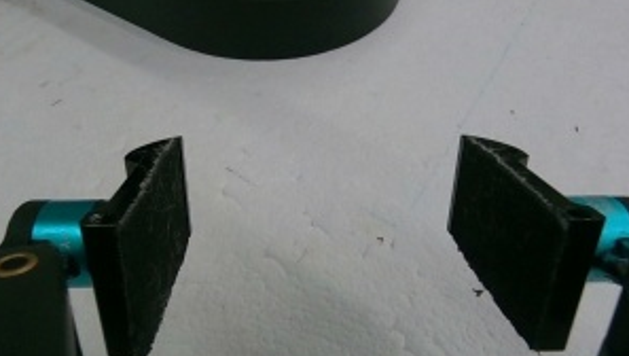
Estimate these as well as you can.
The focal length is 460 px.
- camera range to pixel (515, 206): 8.6 cm
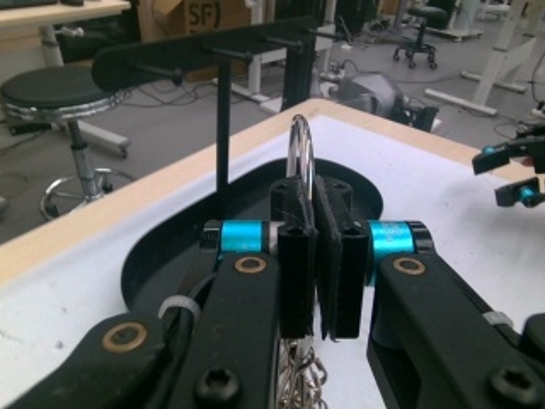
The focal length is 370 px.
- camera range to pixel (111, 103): 99.1 cm
